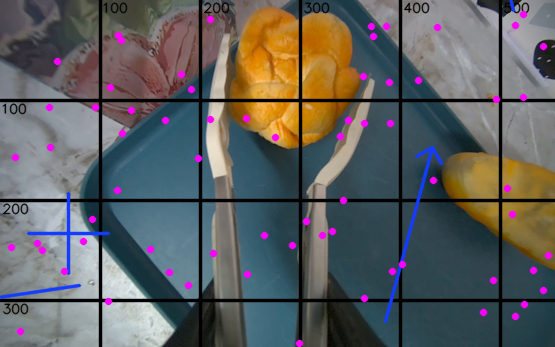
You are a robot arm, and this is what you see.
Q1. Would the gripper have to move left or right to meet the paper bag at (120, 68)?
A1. Left

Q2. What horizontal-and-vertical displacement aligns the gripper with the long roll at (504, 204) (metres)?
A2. 0.175 metres to the right; 0.002 metres up

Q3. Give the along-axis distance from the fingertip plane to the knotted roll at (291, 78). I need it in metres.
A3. Approx. 0.068 metres

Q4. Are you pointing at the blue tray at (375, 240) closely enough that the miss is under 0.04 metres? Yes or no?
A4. No

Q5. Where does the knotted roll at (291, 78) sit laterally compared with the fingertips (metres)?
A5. 0.013 metres to the right

